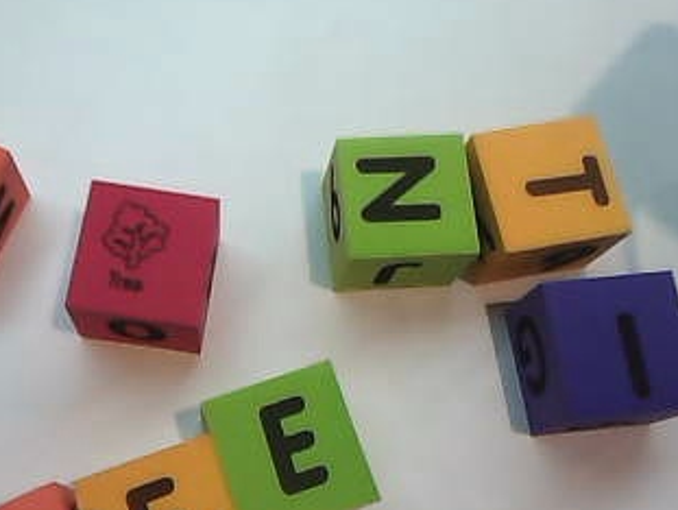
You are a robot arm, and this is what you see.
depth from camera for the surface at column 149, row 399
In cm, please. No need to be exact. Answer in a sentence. The z-distance from the camera to the surface at column 149, row 399 is 40 centimeters.
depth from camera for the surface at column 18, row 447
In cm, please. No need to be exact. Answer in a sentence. The z-distance from the camera to the surface at column 18, row 447 is 39 centimeters.
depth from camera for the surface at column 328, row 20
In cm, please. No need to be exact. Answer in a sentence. The z-distance from the camera to the surface at column 328, row 20 is 46 centimeters.
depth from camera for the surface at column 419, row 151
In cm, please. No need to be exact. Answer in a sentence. The z-distance from the camera to the surface at column 419, row 151 is 39 centimeters.
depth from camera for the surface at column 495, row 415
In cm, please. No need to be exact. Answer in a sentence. The z-distance from the camera to the surface at column 495, row 415 is 42 centimeters.
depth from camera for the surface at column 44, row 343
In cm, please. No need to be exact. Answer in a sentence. The z-distance from the camera to the surface at column 44, row 343 is 40 centimeters.
